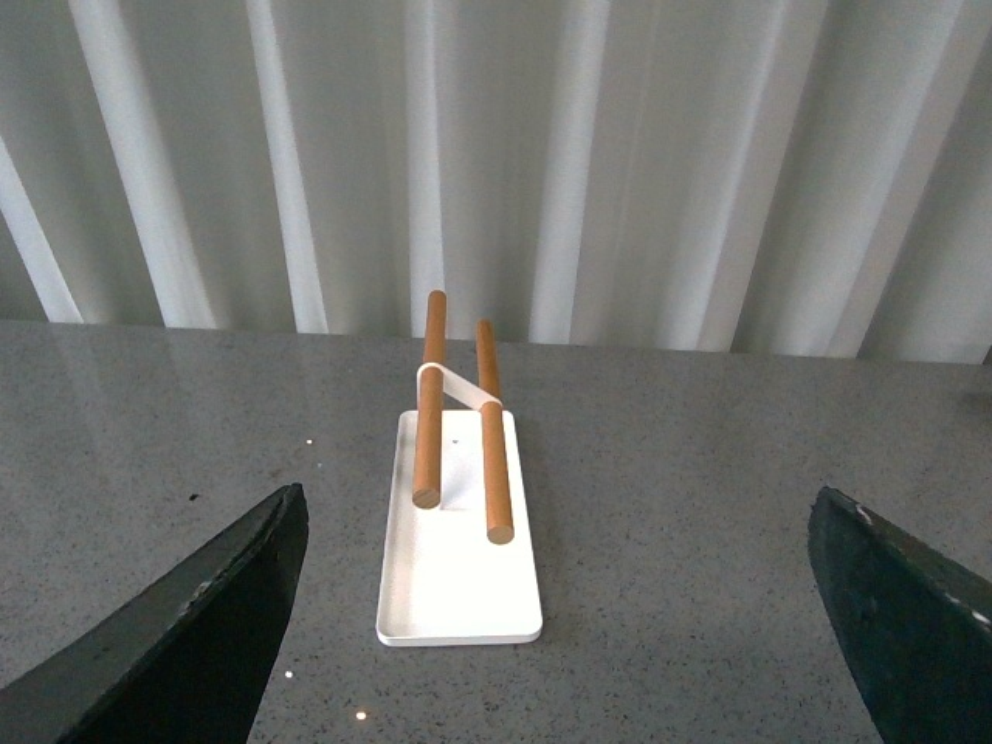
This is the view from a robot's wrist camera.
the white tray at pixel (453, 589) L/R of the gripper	left
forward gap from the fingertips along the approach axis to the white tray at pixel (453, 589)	8.7 in
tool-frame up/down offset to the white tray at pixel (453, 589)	10.6 in down
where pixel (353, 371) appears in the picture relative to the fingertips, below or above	above
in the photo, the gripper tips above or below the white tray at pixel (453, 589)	above
